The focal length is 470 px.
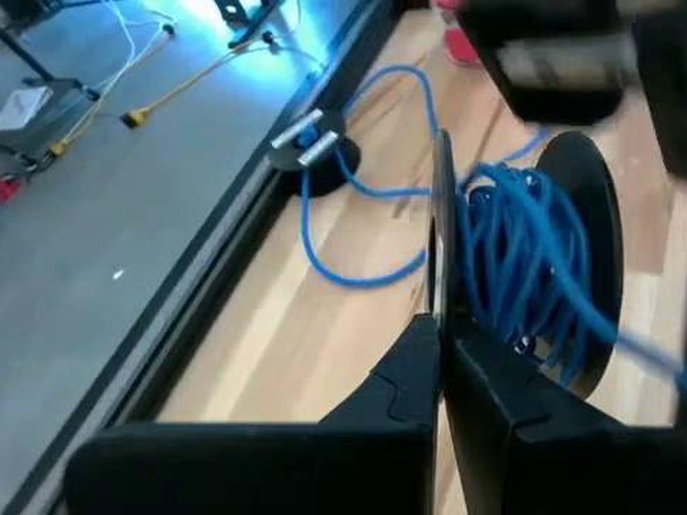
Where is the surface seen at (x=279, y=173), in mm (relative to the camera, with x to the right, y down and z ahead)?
(-50, -68, 384)

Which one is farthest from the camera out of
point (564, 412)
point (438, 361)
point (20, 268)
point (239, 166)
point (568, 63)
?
point (20, 268)

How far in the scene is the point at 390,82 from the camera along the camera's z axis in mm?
435

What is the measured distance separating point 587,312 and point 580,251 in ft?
0.052

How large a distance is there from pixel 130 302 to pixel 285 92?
121.4 centimetres

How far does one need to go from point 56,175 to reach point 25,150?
37.3 cm

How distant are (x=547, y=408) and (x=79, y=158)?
304.6 centimetres

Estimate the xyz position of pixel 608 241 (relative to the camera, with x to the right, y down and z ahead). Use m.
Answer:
(0.066, -0.004, 0.108)

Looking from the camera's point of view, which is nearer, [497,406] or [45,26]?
[497,406]

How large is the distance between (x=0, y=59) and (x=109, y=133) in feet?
5.921

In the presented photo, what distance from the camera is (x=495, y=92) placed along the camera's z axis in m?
0.372

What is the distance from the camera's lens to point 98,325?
5.827ft

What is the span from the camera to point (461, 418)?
83 mm

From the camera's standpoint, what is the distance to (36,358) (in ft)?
5.896

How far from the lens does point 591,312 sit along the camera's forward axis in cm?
10.6

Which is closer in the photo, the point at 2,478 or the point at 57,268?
the point at 2,478

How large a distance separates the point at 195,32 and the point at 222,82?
82.6 cm

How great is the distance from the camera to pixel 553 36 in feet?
0.391

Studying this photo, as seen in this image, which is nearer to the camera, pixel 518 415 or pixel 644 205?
pixel 518 415

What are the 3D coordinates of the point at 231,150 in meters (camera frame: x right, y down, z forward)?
(-0.502, -0.483, 2.165)

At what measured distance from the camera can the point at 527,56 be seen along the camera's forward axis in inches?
5.07

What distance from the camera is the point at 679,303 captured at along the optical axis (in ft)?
0.737

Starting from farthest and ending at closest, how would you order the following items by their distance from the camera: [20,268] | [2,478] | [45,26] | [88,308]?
[45,26] > [20,268] > [88,308] > [2,478]
